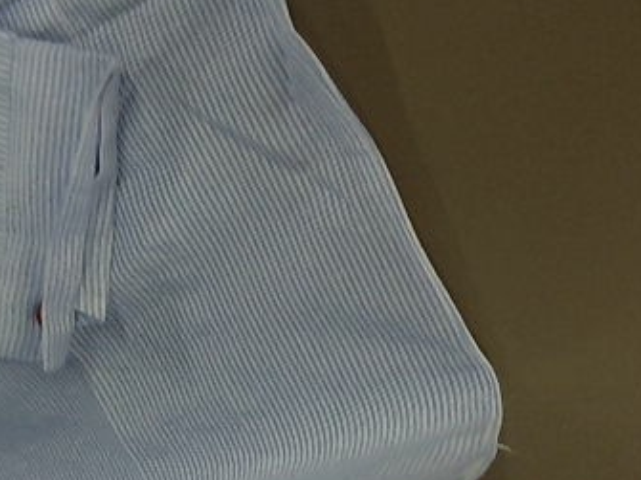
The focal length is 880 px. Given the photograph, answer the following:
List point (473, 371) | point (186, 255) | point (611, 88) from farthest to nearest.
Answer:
1. point (186, 255)
2. point (473, 371)
3. point (611, 88)

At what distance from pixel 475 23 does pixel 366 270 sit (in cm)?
8.6

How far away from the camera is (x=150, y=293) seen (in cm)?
32.5

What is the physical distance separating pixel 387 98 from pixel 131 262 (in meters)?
0.113

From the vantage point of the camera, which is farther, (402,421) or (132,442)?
(132,442)

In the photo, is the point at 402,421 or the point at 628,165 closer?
the point at 628,165

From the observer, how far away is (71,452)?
33.9 centimetres

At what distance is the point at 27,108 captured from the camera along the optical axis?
306mm

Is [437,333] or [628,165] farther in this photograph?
[437,333]

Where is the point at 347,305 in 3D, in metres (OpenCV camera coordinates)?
(0.009, 0.022, 0.304)

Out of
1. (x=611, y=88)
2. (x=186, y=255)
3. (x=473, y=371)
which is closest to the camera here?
(x=611, y=88)

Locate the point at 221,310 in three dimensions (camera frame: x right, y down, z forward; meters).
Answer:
(-0.036, 0.026, 0.318)

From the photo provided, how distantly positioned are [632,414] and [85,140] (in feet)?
0.674

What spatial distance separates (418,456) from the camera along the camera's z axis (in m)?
0.288

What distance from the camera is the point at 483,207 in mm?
283

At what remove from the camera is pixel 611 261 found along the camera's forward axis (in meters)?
0.278

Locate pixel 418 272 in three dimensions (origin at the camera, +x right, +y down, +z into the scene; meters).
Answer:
(0.032, 0.011, 0.292)

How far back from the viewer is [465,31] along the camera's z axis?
26.9 cm

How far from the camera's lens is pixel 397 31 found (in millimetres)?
275

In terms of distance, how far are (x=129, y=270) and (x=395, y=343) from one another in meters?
0.102

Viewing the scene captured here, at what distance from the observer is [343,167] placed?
0.954 feet

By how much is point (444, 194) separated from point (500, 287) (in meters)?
0.036
